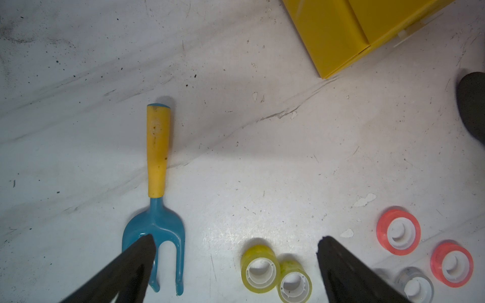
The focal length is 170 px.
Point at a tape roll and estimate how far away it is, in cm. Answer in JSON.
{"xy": [260, 264], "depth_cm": 21.9}
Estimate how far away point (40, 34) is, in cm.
20.8
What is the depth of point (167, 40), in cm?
21.5
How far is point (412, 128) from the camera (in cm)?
23.2
